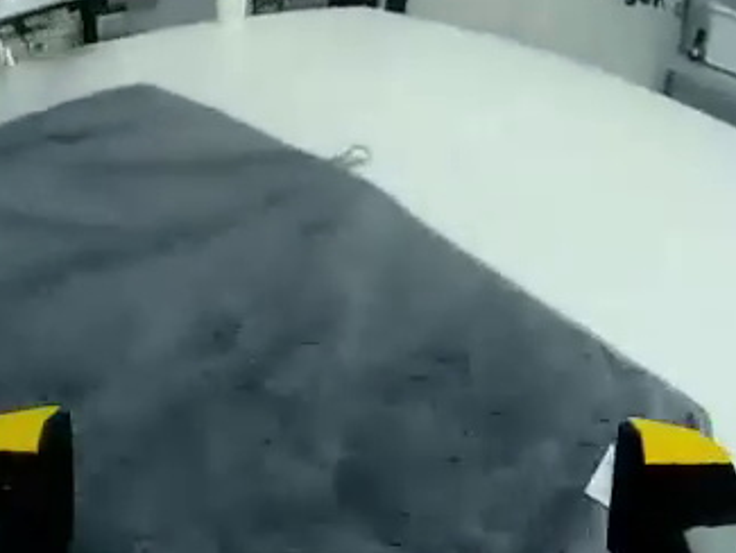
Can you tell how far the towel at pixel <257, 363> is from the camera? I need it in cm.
23.2 cm
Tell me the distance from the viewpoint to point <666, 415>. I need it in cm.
22.0 cm
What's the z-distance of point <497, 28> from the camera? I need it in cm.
249.0 cm
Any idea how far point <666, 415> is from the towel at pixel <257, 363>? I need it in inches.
8.7 in
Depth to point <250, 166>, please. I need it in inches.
15.2 in
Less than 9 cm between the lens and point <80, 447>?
no
